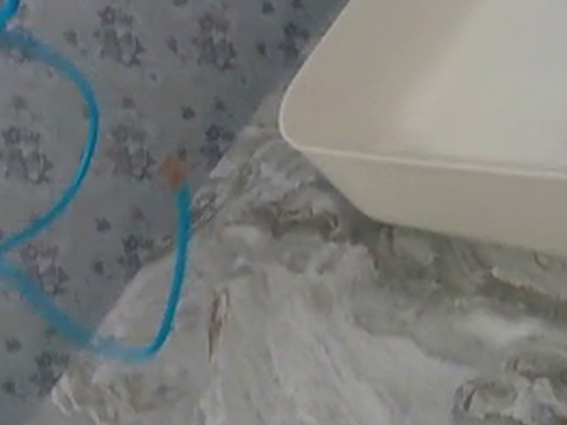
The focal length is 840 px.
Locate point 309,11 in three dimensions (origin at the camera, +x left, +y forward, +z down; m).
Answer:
(-0.021, 0.759, -0.170)

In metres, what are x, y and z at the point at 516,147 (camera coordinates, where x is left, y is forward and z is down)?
(-0.119, 0.451, -0.032)

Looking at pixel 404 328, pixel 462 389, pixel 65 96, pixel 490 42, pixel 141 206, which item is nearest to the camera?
pixel 462 389

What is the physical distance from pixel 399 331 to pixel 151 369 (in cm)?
17.6

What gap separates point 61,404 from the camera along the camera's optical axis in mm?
553

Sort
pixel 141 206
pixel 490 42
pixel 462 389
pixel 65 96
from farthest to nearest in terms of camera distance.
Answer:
pixel 141 206 > pixel 65 96 > pixel 490 42 > pixel 462 389

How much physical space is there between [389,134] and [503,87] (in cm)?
6.8

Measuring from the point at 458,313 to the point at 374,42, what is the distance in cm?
17.7

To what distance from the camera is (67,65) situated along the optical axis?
0.626 meters

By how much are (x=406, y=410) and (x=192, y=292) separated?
20.3cm

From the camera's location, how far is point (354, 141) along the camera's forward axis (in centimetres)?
49.4

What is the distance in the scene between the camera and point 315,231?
511mm

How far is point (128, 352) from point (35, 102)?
199 millimetres

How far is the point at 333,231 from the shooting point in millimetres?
501

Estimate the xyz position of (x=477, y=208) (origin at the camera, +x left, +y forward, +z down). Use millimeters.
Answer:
(-84, 376, -1)

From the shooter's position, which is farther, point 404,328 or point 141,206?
point 141,206

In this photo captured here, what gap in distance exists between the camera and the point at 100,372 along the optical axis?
550 mm

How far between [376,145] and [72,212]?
258 mm

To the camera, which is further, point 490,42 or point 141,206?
point 141,206

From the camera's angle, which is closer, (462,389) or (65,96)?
(462,389)

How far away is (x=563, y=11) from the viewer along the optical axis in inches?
19.66

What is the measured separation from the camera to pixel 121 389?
0.522 metres

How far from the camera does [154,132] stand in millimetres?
676
